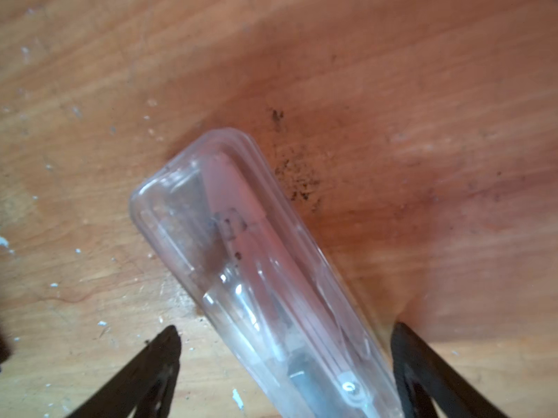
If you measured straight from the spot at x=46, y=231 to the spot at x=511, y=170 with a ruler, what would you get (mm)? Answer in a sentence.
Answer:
A string stretched from the spot at x=46, y=231 to the spot at x=511, y=170 would measure 178 millimetres.
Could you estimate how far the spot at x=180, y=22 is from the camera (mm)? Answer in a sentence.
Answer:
The depth at the spot at x=180, y=22 is 72 millimetres.
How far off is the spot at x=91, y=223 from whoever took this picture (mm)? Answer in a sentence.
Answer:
The picture puts the spot at x=91, y=223 at a depth of 100 millimetres.
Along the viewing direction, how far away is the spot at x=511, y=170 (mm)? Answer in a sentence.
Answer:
The camera is separated from the spot at x=511, y=170 by 72 millimetres.
